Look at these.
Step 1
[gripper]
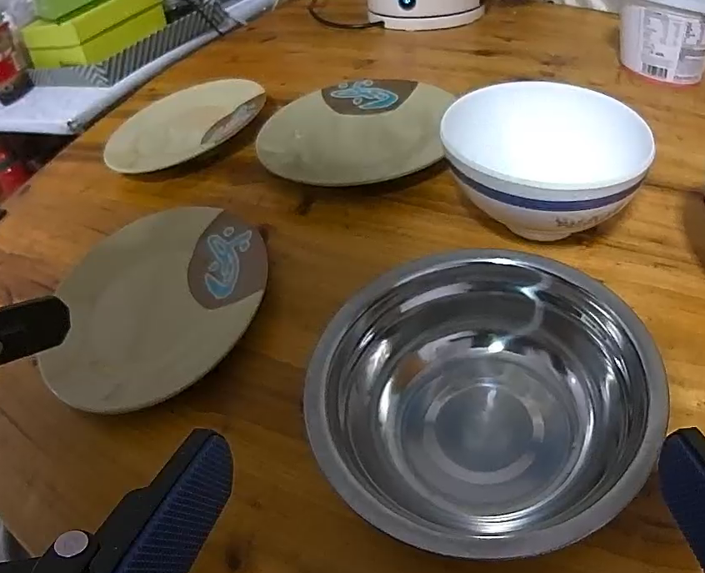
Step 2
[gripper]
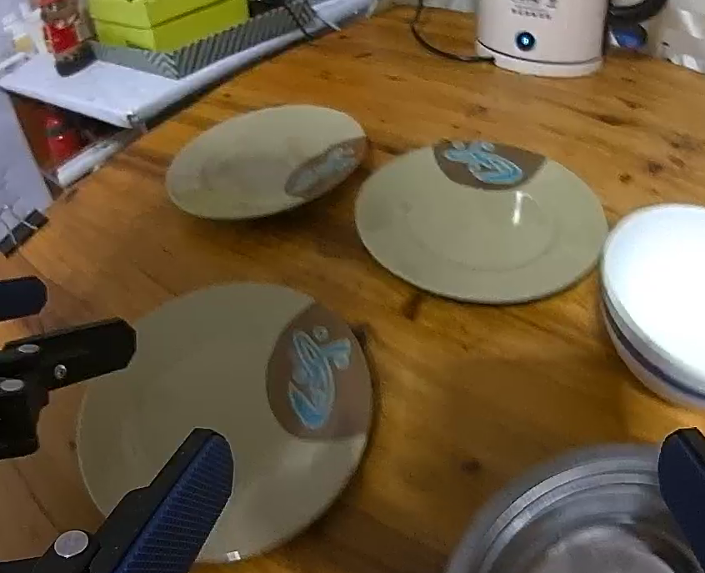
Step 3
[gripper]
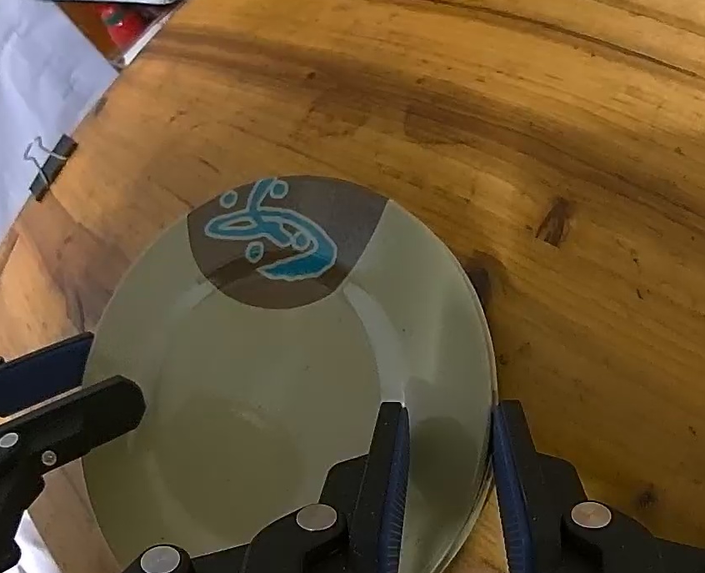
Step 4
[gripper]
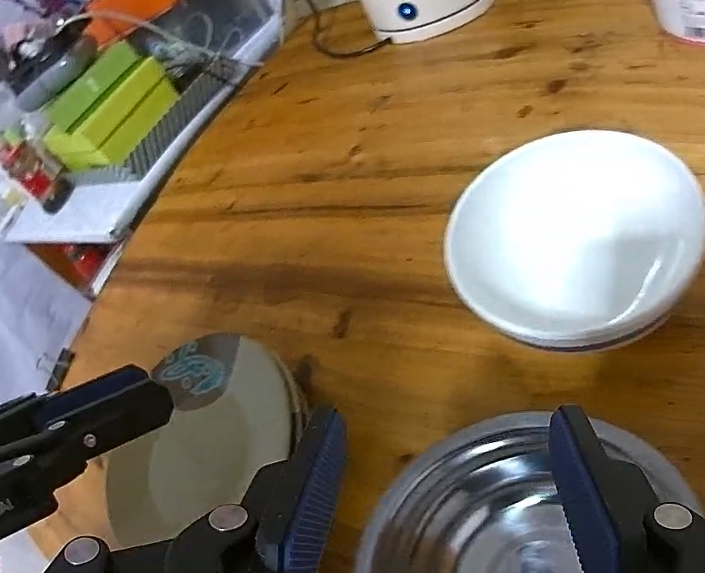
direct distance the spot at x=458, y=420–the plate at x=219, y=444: 5 inches
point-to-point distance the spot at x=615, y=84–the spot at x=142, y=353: 17 inches
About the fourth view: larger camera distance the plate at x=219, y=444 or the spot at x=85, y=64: the spot at x=85, y=64
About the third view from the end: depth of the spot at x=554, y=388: 9 inches
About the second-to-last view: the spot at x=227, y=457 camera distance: 6 inches
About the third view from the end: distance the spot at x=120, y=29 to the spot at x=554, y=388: 28 inches
